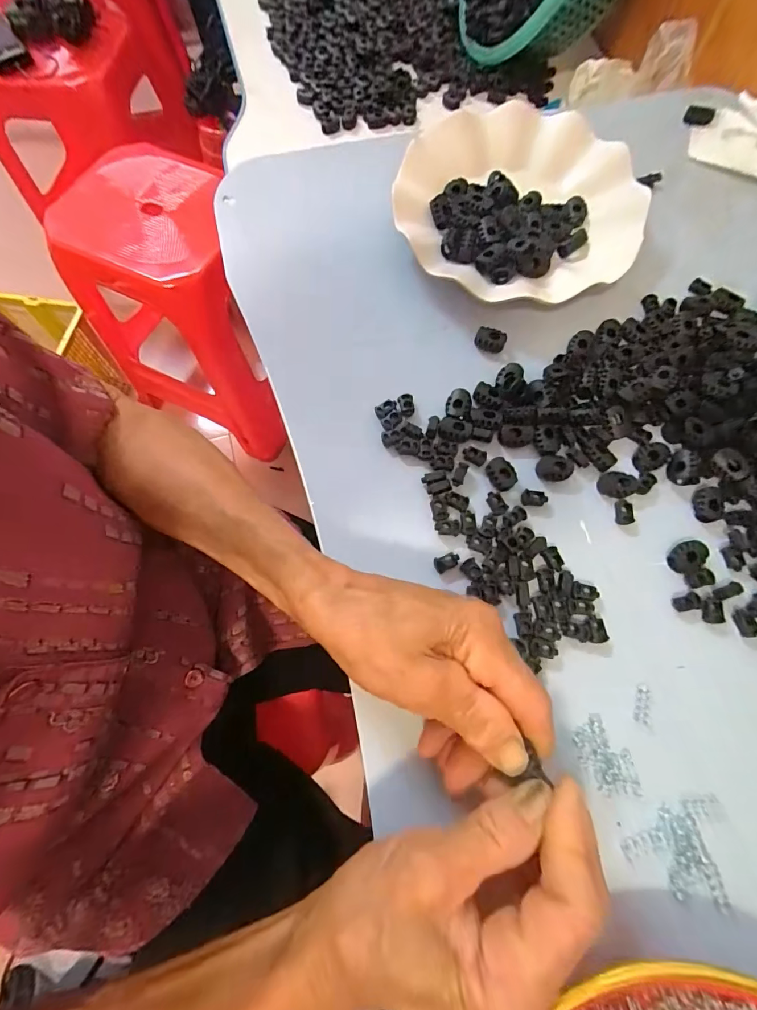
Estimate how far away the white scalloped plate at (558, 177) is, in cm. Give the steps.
Opposite edges: (391, 198), (652, 198)
Real span ≈ 19.7 cm
Span in pixels = 652 − 391 = 261 px
Focal length ≈ 430 px
Distance = focal length × real span / span in pixels = 430 × 19.7 / 261 = 32.5 cm
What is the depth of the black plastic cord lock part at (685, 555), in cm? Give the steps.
Opposite edges: (666, 556), (709, 556)
Real span ≈ 2.6 cm
Span in pixels = 709 − 666 = 43 px
Distance = focal length × real span / span in pixels = 430 × 2.6 / 43 = 26.0 cm
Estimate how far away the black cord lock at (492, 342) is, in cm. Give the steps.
Opposite edges: (475, 335), (504, 346)
Real span ≈ 2.2 cm
Span in pixels = √((504 − 475)² + (346 − 335)²) = 31 px
Distance = focal length × real span / span in pixels = 430 × 2.2 / 31 = 30.5 cm
